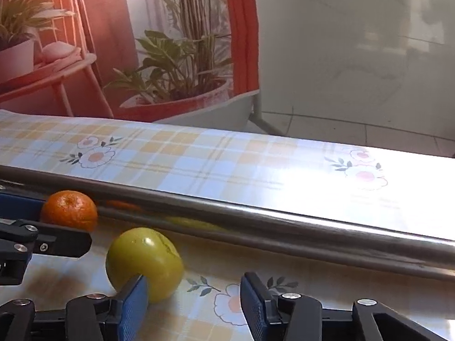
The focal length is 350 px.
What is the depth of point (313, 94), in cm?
122.4
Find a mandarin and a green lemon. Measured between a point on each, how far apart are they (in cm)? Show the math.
Mandarin: at (67, 209), depth ≈ 21.1 cm
Green lemon: at (139, 251), depth ≈ 18.9 cm
Gap across the image ≈ 5.5 cm
Depth gap = 21.1 - 18.9 = 2.2 cm
Total distance = sqrt(gap across the image^2 + depth gap^2) = sqrt(5.5^2 + 2.2^2) = 5.9 cm
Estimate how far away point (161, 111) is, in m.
0.997
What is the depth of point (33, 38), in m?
0.731
